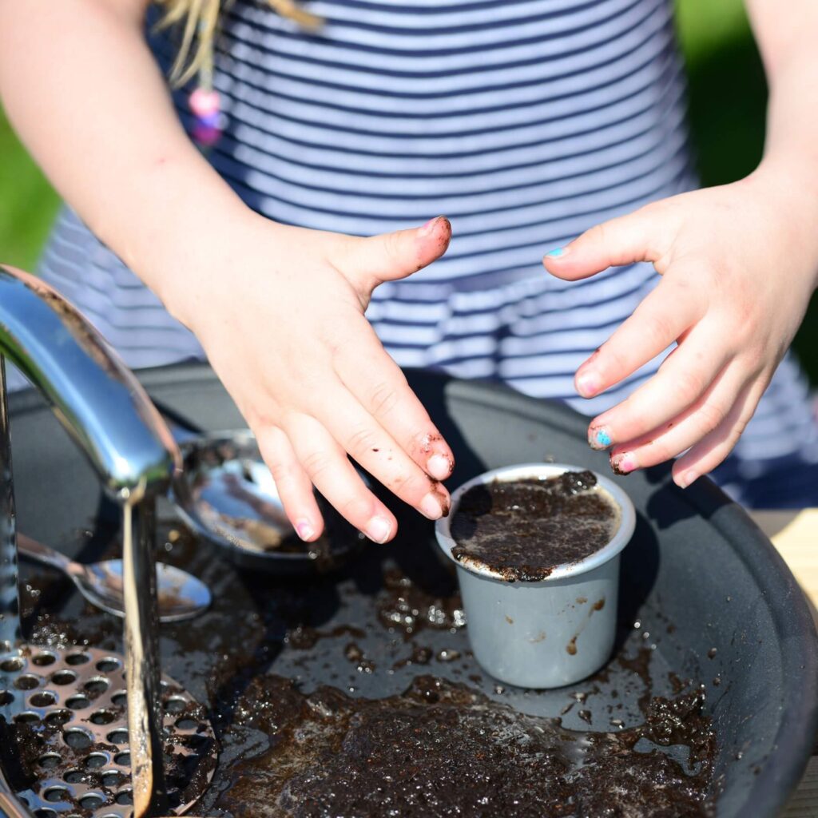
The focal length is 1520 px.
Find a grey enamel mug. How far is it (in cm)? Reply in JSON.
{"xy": [545, 607], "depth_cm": 53.6}
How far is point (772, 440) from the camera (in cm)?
71.0
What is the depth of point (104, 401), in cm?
39.3
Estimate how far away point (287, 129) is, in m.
0.709
